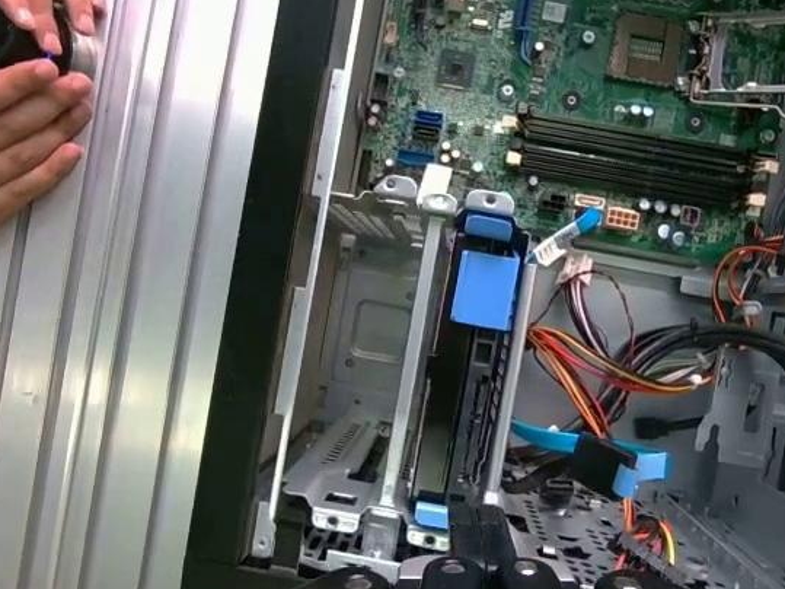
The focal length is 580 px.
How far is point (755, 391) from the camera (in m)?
0.30
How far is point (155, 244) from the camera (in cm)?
36.9
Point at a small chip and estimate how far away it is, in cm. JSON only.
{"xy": [458, 64], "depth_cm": 34.4}
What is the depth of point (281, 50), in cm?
19.1
